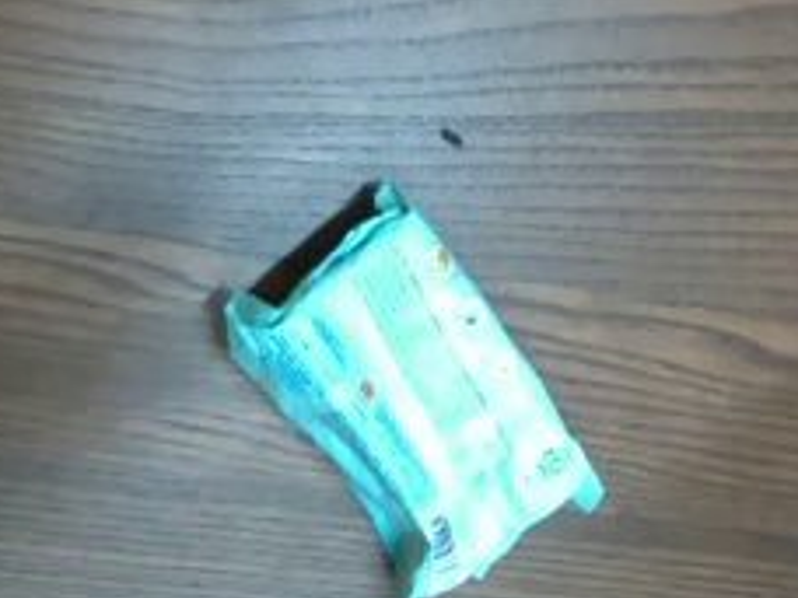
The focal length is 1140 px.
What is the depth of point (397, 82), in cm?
37.0
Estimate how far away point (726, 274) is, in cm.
39.2
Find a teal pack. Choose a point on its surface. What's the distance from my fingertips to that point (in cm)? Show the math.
Where the fingertips would meet: at (307, 560), depth ≈ 9.5 cm
Teal pack: at (386, 361), depth ≈ 33.8 cm
Ahead = object depth − fingertip depth = 33.8 − 9.5 = 24.3 cm
Right of the fingertips ≈ 2.1 cm
Down from the fingertips ≈ 2.7 cm
Distance = √(ahead² + right² + down²) = √(24.3² + 2.1² + 2.7²) = 24.5 cm
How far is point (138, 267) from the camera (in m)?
0.353
